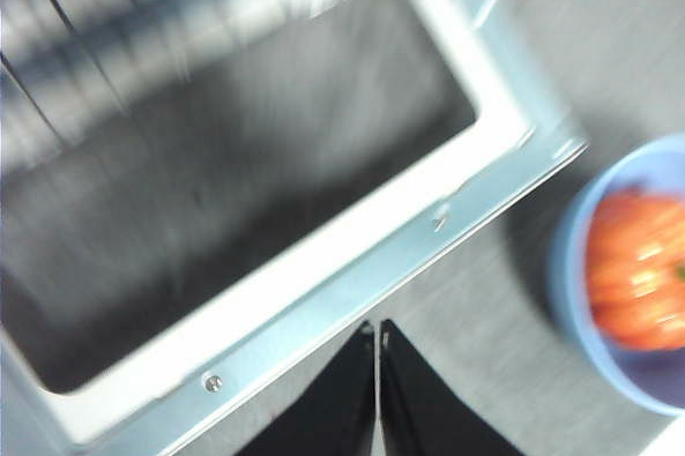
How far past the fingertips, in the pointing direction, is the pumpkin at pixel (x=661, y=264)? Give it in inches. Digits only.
4.6
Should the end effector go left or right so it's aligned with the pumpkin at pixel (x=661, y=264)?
right
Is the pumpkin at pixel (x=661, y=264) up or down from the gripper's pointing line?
down
